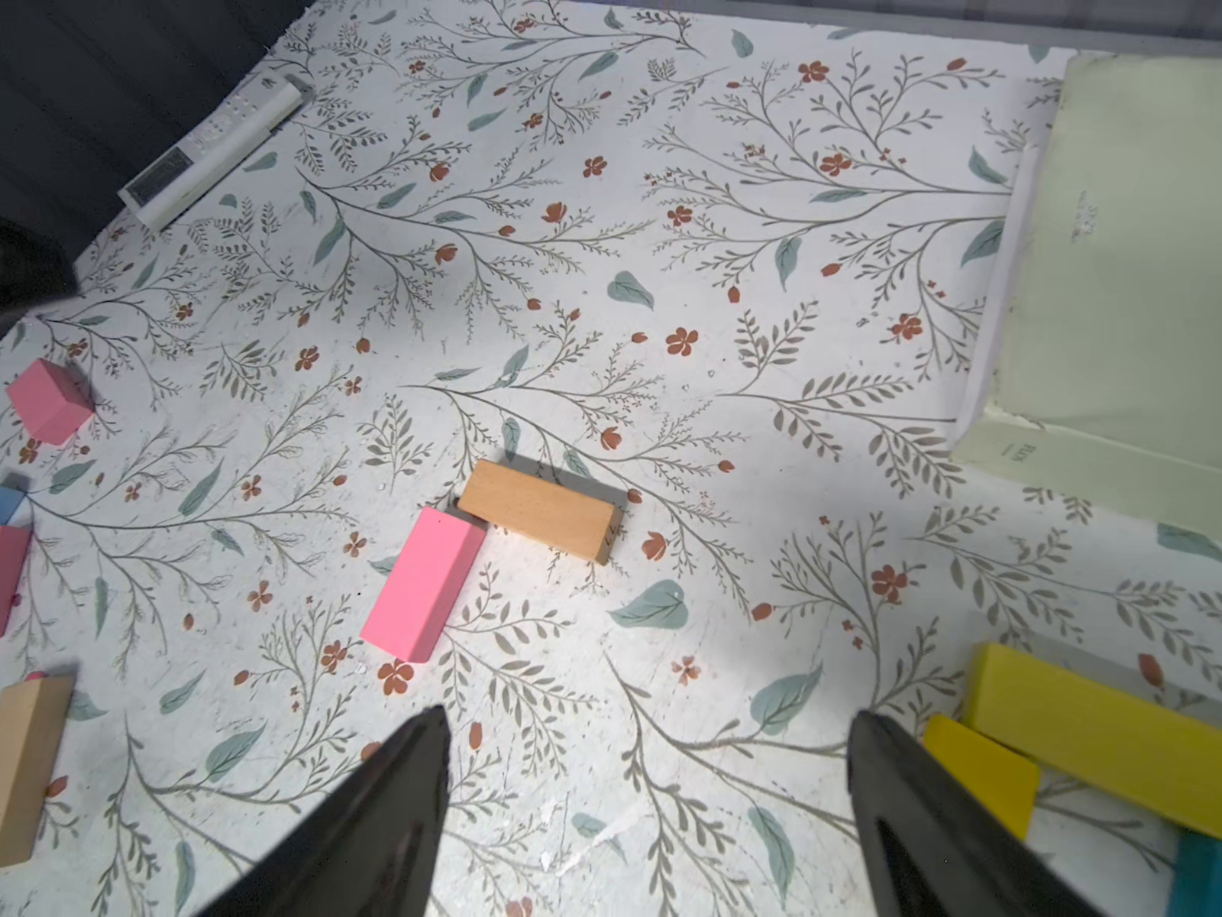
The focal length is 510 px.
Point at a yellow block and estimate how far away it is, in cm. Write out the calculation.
Position in the image: (1143, 763)
Opposite edges: (1136, 804), (1175, 712)
Apparent size = √((1175 - 1136)² + (804 - 712)²) = 100 px
Actual size ≈ 3.0 cm
Distance = focal length × actual size / apparent size = 510 × 3.0 / 100 = 15.3 cm
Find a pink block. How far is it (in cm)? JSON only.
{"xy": [423, 585], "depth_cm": 23.1}
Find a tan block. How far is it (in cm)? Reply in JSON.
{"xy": [542, 509], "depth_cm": 23.4}
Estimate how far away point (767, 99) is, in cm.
32.2
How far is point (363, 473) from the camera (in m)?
0.279
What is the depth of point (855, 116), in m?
0.302
